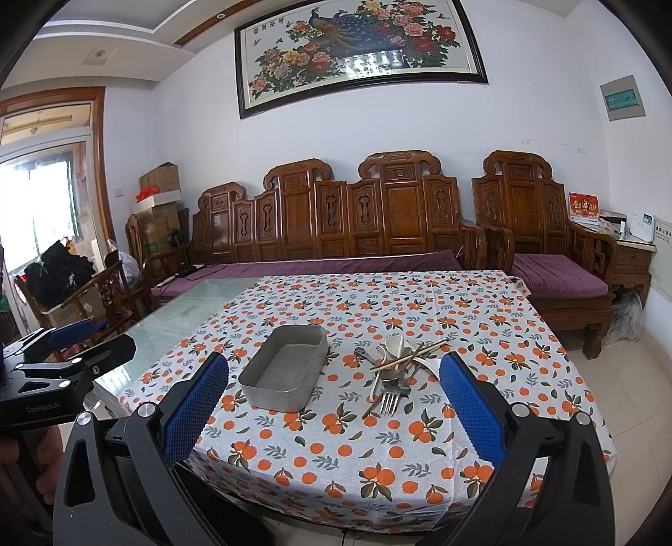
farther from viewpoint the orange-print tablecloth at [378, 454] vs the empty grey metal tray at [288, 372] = The empty grey metal tray
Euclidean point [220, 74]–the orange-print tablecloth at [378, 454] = 261 centimetres
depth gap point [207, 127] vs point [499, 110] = 60 centimetres
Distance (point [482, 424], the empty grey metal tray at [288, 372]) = 48 centimetres
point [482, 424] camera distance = 7 centimetres
